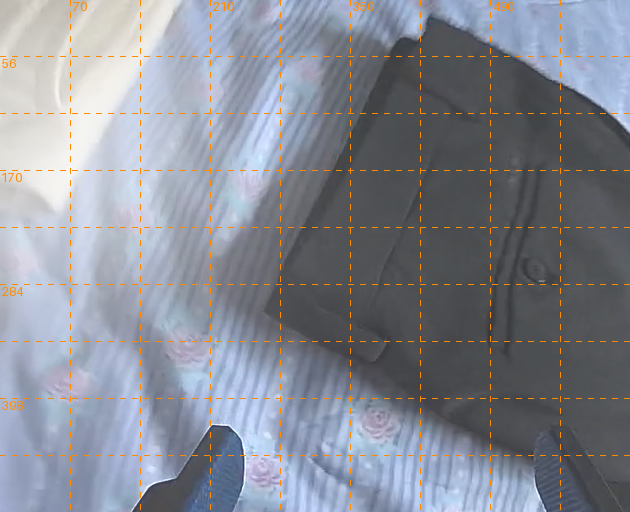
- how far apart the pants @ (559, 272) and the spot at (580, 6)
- That's roughly 356 mm.
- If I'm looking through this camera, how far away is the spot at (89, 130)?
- I'd estimate 226 mm.
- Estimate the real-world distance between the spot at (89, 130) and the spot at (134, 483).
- Looks like 165 mm.
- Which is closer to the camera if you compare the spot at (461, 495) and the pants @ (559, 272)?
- The spot at (461, 495) is nearer the lens.
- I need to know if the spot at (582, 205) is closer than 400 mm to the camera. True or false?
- true
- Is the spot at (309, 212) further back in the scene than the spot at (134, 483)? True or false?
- true
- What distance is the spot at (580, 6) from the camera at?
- Estimated at 444 mm.
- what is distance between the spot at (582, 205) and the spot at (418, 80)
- 136 mm
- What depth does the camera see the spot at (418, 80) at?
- It's about 296 mm away.
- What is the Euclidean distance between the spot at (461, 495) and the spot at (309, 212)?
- Best guess: 168 mm.
